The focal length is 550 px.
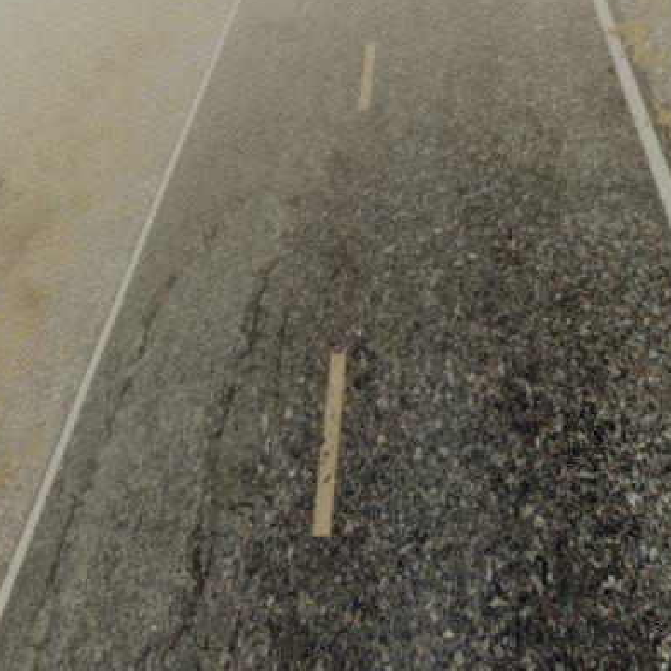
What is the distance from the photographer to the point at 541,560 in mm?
4400

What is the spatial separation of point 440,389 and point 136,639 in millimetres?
3499

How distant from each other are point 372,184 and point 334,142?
1214 millimetres

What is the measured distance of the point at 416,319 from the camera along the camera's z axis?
582cm

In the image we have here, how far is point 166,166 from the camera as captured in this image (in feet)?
31.3

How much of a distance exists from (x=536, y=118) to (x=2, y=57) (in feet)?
51.3

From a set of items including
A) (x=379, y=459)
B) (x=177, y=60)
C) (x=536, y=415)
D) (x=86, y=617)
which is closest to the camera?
(x=536, y=415)

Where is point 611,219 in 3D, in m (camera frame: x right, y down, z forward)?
(2.95, -1.23, 5.46)

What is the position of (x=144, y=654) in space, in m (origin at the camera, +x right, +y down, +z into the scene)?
(-1.61, 2.70, 5.46)

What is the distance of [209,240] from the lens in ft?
26.0

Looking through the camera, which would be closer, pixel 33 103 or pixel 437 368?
pixel 437 368

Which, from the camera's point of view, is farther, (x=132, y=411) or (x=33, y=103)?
(x=33, y=103)

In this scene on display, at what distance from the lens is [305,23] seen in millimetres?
9947

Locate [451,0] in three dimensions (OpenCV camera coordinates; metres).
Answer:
(1.96, -5.69, 8.42)

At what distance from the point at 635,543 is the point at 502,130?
190 inches

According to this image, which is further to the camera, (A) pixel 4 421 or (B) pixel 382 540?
(A) pixel 4 421

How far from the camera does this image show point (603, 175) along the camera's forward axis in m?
5.74

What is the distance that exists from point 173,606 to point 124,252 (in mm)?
5395

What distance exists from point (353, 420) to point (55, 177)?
29.1ft

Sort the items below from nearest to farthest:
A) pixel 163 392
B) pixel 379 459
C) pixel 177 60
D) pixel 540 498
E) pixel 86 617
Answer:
pixel 540 498, pixel 379 459, pixel 86 617, pixel 163 392, pixel 177 60

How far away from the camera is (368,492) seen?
520cm

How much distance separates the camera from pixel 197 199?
8557 mm

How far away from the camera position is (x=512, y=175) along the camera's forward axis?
622cm
